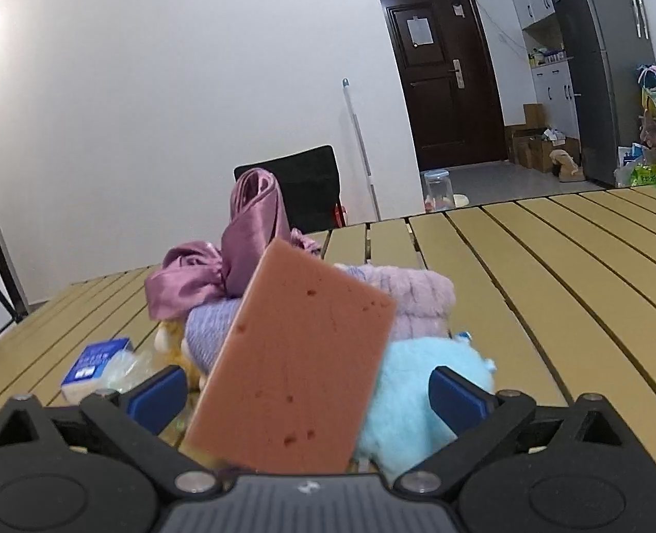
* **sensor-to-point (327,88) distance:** 5 ft
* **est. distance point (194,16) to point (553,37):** 11 ft
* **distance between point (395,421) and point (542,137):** 12 ft
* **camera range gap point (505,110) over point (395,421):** 11 ft
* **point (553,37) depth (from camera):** 9 ft
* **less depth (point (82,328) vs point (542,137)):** Point (82,328)
